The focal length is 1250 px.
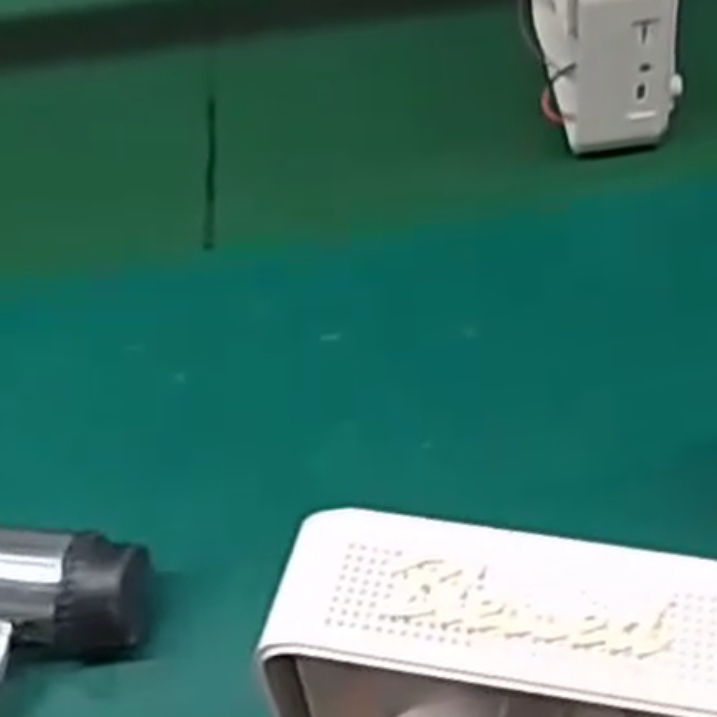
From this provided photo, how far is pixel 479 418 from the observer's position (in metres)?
0.448

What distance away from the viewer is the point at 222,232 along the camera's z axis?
55.3cm

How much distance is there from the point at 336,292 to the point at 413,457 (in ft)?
0.306

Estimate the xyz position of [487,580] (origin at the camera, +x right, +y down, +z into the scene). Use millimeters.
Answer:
(31, 52, 300)

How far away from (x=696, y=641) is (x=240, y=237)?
317 millimetres

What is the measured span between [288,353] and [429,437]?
0.069 meters

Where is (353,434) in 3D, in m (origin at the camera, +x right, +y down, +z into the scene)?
(-0.002, 0.027, 0.450)

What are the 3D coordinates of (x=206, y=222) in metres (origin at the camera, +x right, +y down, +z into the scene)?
(-0.067, -0.060, 0.559)

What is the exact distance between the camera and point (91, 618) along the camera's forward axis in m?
0.390

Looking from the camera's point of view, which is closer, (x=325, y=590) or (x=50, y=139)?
(x=325, y=590)

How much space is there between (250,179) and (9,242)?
10.9 cm

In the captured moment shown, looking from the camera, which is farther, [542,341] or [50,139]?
[50,139]

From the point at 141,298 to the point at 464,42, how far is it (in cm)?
22.0

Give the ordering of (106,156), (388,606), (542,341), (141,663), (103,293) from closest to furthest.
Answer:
(388,606), (141,663), (542,341), (103,293), (106,156)

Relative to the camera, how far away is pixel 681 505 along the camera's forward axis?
0.402 m

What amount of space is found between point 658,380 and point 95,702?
211mm

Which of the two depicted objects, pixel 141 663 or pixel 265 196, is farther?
pixel 265 196

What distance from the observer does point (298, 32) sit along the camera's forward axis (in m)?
0.658

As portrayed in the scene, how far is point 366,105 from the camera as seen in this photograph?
603 mm

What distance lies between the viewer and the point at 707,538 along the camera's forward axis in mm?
392

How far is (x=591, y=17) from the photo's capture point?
0.503 metres

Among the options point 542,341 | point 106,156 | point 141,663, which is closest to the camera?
point 141,663

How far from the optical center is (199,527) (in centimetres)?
43.4
